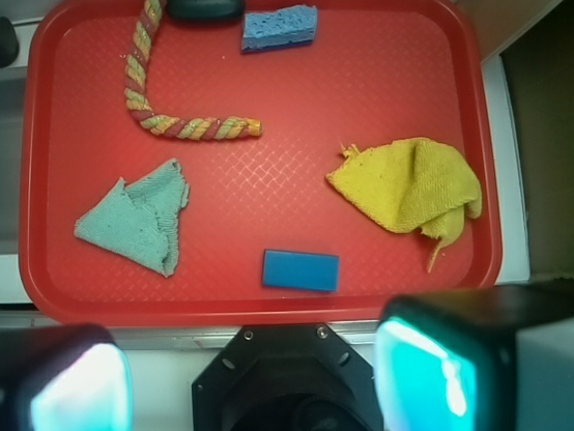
<question>How far is the spot at pixel x=138, y=405 from me, looking through this camera (cm)? Leave out the unit.</question>
<answer>27.3</answer>
<question>how far away is the spot at pixel x=60, y=216 from the spot at pixel x=90, y=234
Report lengths in cm. Leave out the unit.</question>
<answer>3.4</answer>
<question>The spot at pixel x=60, y=216 is how far from the camera (cm)? Leave out the unit.</question>
<answer>28.1</answer>
<question>Tell me how far into the scene the spot at pixel x=430, y=1 sits, measured from the camera. Report lengths in cm. Leave out the unit.</question>
<answer>32.9</answer>
